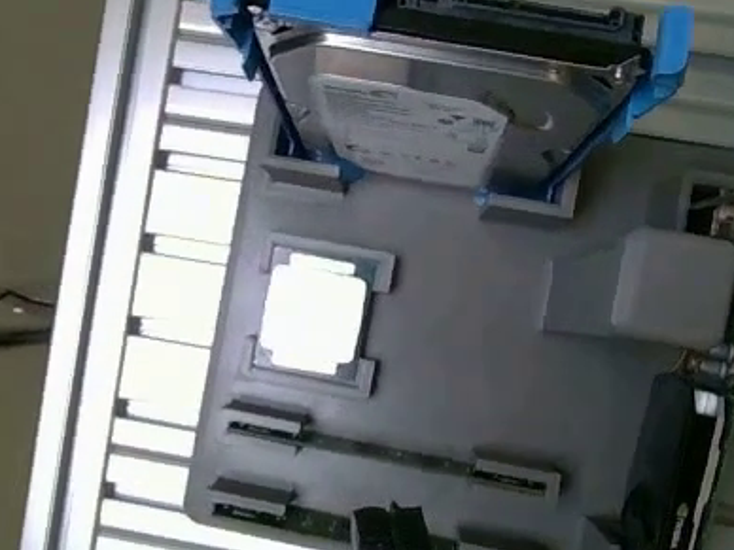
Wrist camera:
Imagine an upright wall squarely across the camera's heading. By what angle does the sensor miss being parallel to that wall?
Roughly 86 deg
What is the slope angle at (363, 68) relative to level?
Roughly 86 deg
